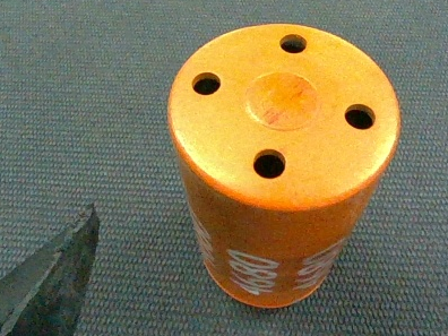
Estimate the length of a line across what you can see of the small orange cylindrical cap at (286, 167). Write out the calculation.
Actual size ≈ 4.2 cm
Edge pixels: (169, 103), (363, 209)
Size in the image = √((363 - 169)² + (209 - 103)²) = 221 px
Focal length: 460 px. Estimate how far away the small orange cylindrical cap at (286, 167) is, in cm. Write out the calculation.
Depth = focal length · actual size / size in the image = 460 · 4.2 / 221 = 8.7 cm
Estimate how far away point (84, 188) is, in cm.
16.7
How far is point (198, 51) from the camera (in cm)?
9.5
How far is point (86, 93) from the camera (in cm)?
19.3
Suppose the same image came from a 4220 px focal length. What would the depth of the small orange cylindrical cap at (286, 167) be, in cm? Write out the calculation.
Depth = focal length · actual size / size in the image = 4220 · 4.2 / 221 = 80.2 cm
